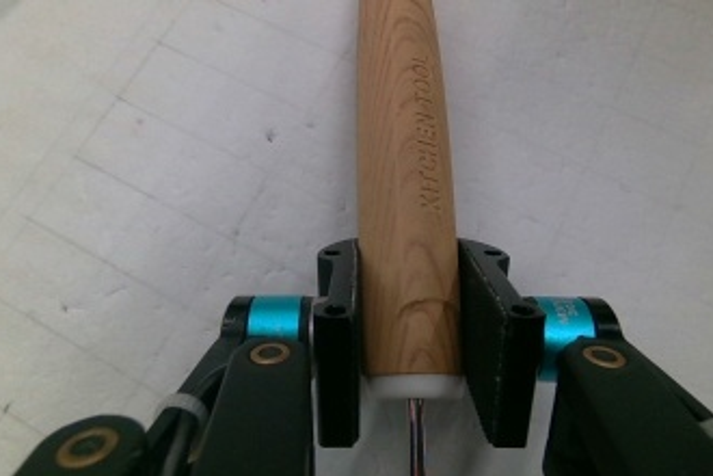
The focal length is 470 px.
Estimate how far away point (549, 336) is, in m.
0.073
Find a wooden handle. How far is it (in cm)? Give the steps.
Position in the image: (409, 245)
Edge pixels: (360, 188), (453, 186)
Size in pixels = √((453 − 360)² + (188 − 186)²) = 93 px
Actual size ≈ 1.7 cm
Depth = focal length × actual size / size in pixels = 470 × 1.7 / 93 = 8.6 cm
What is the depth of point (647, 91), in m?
0.127
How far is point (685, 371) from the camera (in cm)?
10.9
